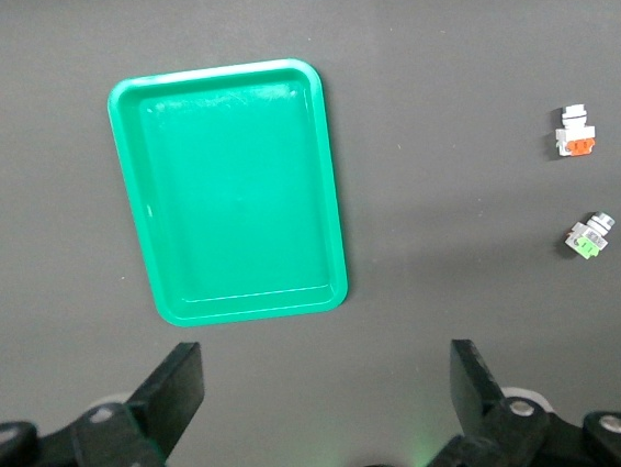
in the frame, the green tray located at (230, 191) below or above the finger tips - above
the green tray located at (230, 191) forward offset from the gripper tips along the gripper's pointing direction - 0.41 m
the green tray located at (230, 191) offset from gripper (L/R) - 0.16 m to the left
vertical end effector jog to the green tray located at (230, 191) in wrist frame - 0.05 m up
